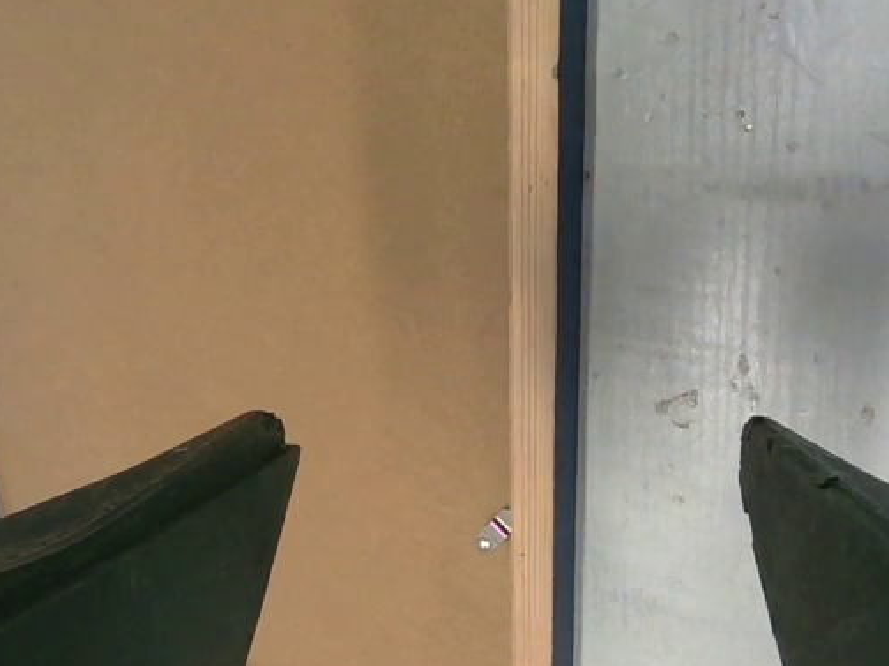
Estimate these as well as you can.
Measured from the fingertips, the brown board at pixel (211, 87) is twenty centimetres away.
